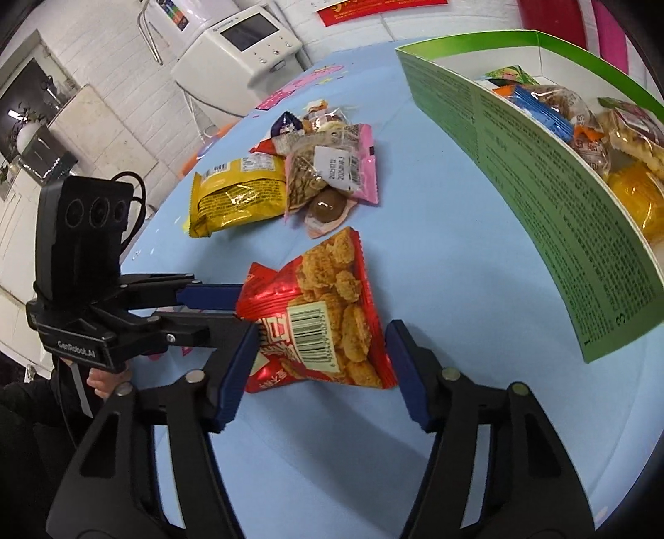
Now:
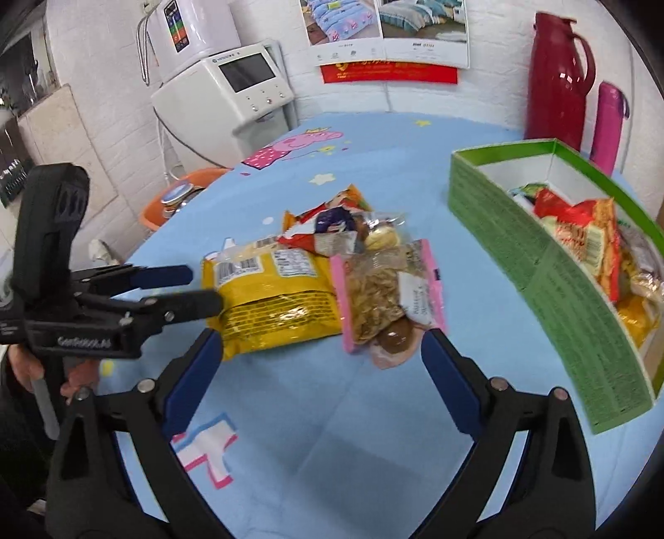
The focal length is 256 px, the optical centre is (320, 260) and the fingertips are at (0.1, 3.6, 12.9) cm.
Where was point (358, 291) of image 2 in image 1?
[292, 171]
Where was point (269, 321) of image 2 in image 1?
[229, 205]
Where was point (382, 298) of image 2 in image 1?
[304, 170]
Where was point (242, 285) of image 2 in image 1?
[212, 181]
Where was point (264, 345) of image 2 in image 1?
[225, 223]
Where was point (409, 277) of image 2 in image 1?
[329, 150]
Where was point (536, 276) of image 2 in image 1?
[479, 136]
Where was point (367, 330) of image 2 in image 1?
[293, 199]
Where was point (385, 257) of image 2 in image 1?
[308, 137]
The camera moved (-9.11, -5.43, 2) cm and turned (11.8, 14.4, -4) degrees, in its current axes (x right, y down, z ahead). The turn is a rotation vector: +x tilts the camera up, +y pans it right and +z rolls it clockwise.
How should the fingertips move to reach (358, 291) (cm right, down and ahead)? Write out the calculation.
Same point in image 1: (292, 171)
Lens distortion: small
With the camera's turn undone = (292, 171) rotated by (-11.8, -14.4, 4) degrees = (231, 220)
Shift in x = 231 - 358 = -127 px
Pixels from centre = 231 - 320 = -89 px
Depth = (focal length * move right - pixels from centre * move ahead) / shift = (256 * (-9.11) - (-89) * 2) / (-127) = (-2332.16 - (-178)) / (-127) = -2154.16 / (-127) = 17.0 cm
Right of the camera = (x - centre x) * depth / focal length = (358 - 320) * 17.0 / 256 = 2.5 cm
Down from the camera = (y - centre y) * depth / focal length = (291 - 260) * 17.0 / 256 = 2.1 cm
Offset = (right, down, depth) - fingertips = (2.5, 2.1, 17.0) - (0.1, 3.6, 12.9) = (2.4, -1.5, 4.1) cm
Would the fingertips close on that exact spot? no
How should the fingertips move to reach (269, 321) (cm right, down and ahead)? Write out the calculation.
Same point in image 1: (229, 205)
Lens distortion: small
With the camera's turn undone = (229, 205) rotated by (-11.8, -14.4, 4) degrees = (154, 246)
Shift in x = 154 - 269 = -115 px
Pixels from centre = 154 - 320 = -166 px
Depth = (focal length * move right - pixels from centre * move ahead) / shift = (256 * (-9.11) - (-166) * 2) / (-115) = (-2332.16 - (-332)) / (-115) = -2000.16 / (-115) = 17.4 cm
Right of the camera ≈ -3.6 cm
Down from the camera ≈ 4.3 cm
Offset = (right, down, depth) - fingertips = (-3.6, 4.3, 17.4) - (0.1, 3.6, 12.9) = (-3.7, 0.7, 4.5) cm
Would the fingertips close on that exact spot? no
